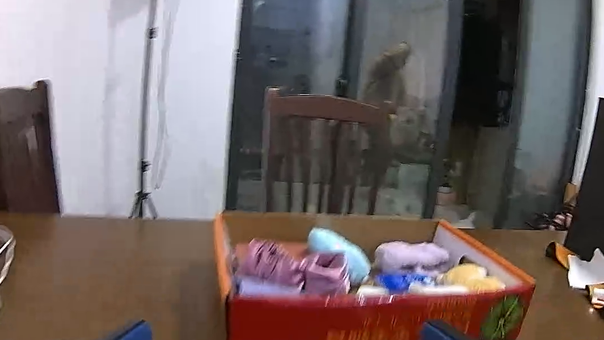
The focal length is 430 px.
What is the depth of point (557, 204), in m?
2.52
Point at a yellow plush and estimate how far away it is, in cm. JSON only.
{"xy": [465, 274], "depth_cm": 45.5}
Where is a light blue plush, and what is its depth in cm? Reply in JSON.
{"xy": [339, 246], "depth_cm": 50.1}
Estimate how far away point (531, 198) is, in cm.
249.4
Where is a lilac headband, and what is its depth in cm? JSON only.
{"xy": [411, 251], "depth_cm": 54.8}
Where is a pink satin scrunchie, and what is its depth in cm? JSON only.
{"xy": [288, 268], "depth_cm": 42.4}
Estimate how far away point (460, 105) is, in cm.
228.4
